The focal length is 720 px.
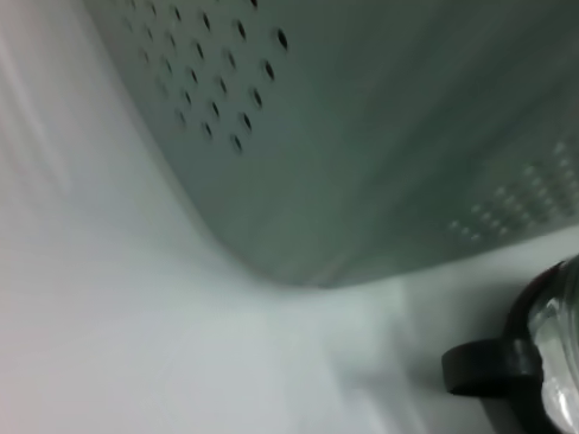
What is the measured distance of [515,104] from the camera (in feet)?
0.386

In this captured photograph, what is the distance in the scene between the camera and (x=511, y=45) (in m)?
0.105

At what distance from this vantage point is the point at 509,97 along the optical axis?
0.379ft

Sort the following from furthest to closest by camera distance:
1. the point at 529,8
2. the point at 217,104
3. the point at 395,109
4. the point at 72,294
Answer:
1. the point at 72,294
2. the point at 217,104
3. the point at 395,109
4. the point at 529,8

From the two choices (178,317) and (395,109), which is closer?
(395,109)

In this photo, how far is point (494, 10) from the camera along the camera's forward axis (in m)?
0.100

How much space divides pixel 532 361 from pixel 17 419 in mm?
128

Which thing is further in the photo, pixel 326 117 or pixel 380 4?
pixel 326 117

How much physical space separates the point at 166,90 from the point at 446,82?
0.096 meters

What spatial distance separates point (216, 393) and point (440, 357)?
2.76 inches

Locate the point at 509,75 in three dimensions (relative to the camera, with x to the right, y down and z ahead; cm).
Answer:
(3.3, -2.1, 11.0)

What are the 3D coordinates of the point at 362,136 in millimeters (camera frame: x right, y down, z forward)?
(13, -15, 134)

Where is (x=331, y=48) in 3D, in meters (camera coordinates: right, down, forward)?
(0.007, -0.029, 0.123)

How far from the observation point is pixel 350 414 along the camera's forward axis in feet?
0.665

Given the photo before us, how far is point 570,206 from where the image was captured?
214 mm

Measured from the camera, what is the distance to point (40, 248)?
0.638ft

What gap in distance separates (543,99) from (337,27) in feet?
0.115

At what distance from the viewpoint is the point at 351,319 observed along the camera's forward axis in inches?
8.45

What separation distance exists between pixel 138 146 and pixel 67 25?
46mm

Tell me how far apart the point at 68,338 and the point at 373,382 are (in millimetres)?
86

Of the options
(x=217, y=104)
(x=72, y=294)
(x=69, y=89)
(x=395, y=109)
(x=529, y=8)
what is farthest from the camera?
(x=69, y=89)

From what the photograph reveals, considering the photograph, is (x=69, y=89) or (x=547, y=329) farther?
(x=69, y=89)

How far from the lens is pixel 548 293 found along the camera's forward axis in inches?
7.95
